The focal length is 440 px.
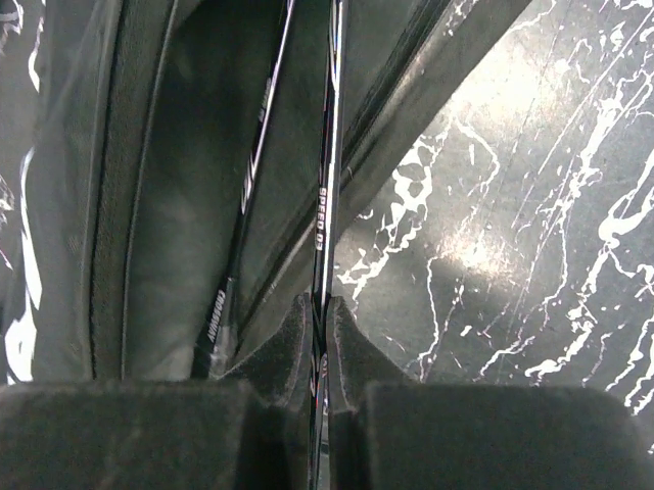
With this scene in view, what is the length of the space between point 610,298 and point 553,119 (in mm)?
121

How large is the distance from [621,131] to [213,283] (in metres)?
0.262

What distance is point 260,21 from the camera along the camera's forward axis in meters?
0.240

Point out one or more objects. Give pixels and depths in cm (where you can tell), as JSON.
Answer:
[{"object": "thin black racquet shaft", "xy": [324, 204]}, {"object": "open bag", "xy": [190, 153], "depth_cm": 26.3}]

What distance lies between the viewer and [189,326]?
30.2 cm

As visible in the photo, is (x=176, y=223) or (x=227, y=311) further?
(x=227, y=311)

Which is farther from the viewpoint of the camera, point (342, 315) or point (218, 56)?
point (218, 56)

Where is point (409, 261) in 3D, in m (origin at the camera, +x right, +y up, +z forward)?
(0.052, -0.011, 0.278)

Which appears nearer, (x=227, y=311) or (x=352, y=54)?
(x=352, y=54)

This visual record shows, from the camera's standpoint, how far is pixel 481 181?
261mm

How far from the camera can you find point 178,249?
0.283 metres

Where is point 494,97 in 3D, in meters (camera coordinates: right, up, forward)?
(0.093, 0.082, 0.246)

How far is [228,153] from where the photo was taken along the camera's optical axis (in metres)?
0.264

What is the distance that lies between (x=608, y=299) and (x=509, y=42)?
0.170 metres

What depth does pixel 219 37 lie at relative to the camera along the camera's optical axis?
0.793 ft

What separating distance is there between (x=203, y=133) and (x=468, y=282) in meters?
0.186

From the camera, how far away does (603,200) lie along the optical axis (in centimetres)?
26.0

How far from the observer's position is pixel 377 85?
24.5 centimetres
